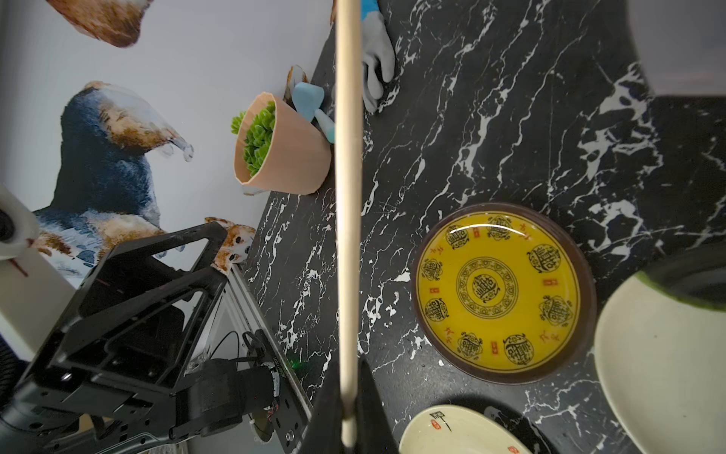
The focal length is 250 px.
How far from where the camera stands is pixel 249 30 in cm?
47.1

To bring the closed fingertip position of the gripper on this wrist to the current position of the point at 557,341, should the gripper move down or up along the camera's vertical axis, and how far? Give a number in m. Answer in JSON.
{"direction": "down", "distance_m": 0.031}

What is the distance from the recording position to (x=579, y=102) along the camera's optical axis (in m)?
0.221

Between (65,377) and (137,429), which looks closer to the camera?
(65,377)

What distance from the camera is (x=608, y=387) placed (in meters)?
0.171

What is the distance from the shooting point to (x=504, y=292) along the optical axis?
0.233m

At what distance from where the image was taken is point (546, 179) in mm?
228

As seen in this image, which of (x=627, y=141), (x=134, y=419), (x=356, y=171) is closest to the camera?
(x=356, y=171)

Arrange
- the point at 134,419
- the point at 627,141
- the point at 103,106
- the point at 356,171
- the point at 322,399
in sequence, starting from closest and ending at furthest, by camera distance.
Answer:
1. the point at 356,171
2. the point at 322,399
3. the point at 134,419
4. the point at 627,141
5. the point at 103,106

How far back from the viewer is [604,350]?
0.176m

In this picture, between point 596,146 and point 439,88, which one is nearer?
point 596,146

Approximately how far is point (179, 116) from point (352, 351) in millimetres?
557

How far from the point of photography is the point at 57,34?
34.7cm

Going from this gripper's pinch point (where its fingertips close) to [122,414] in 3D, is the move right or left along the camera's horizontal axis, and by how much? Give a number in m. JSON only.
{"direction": "left", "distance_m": 0.139}

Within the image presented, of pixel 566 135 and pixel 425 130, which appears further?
pixel 425 130

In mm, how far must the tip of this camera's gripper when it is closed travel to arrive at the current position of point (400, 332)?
227

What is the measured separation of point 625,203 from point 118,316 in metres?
0.346

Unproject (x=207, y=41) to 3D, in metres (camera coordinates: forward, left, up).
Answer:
(0.443, 0.253, 0.307)

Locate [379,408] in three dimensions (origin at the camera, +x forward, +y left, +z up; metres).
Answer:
(0.066, -0.007, -0.043)

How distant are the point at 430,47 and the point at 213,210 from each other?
51.4 centimetres

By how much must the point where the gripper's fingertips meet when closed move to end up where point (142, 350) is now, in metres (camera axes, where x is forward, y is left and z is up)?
(0.055, 0.129, -0.015)

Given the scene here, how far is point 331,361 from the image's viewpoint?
1.235 ft

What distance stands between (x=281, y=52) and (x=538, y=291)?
57.7cm

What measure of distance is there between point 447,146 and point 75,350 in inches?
13.27

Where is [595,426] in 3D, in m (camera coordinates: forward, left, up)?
(0.186, -0.179, -0.134)

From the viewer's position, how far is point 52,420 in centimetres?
13.2

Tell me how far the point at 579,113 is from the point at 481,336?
204 mm
